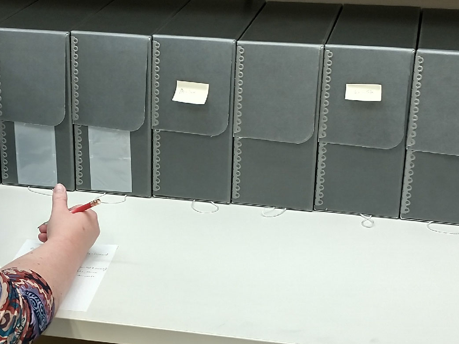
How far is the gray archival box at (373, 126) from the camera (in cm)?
120.3
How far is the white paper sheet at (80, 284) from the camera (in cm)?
107.3
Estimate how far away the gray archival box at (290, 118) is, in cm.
122.6
